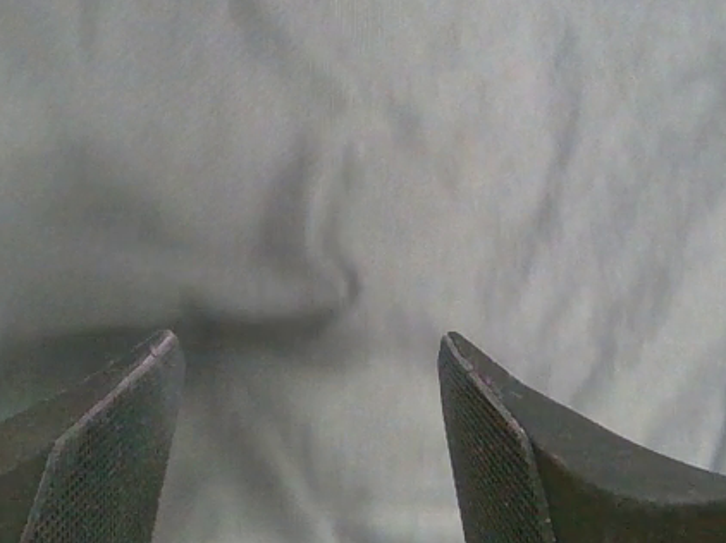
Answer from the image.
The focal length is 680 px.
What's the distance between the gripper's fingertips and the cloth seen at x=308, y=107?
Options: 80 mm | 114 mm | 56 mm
56 mm
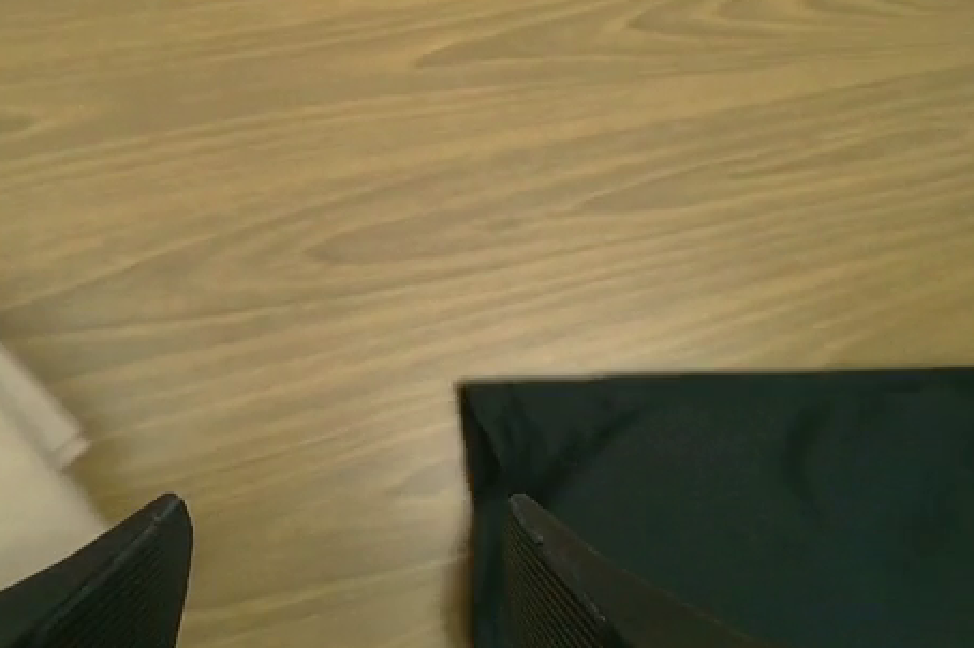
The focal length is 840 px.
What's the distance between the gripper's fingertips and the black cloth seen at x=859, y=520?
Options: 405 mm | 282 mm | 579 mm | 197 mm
282 mm
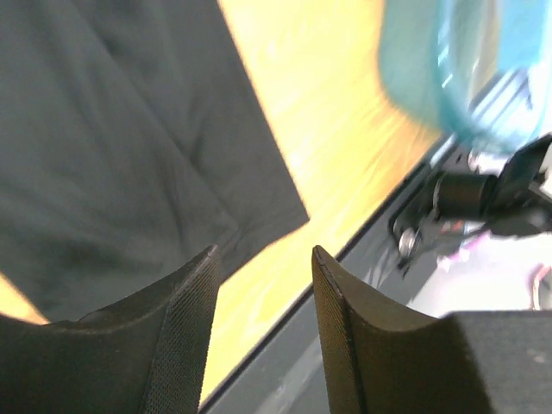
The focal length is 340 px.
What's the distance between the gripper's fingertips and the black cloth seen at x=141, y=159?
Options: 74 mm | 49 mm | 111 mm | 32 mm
111 mm
